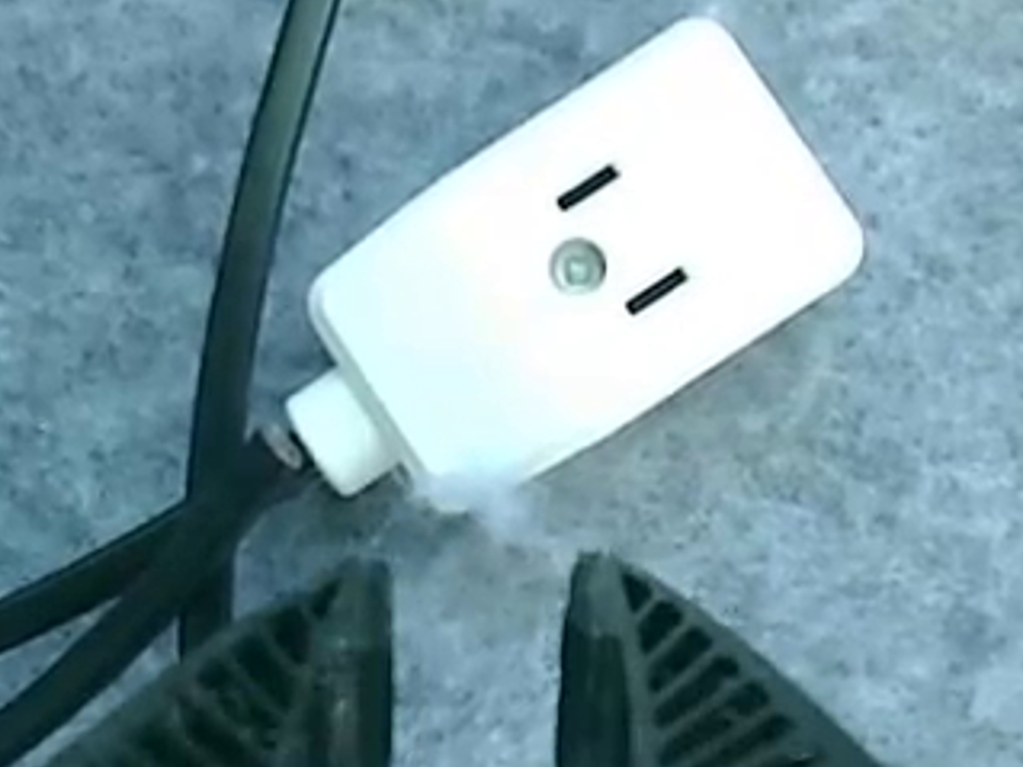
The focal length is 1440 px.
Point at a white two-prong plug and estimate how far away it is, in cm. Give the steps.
Position in the image: (655, 223)
Endpoints: (309, 449), (795, 130)
Size in the image = sqrt((795 - 309)^2 + (449 - 130)^2) = 581 px
Real size ≈ 5.5 cm
Depth = focal length * real size / size in the image = 1440 * 5.5 / 581 = 13.6 cm
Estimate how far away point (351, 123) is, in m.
0.155
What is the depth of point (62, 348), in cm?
15.3
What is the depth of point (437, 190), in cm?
13.7
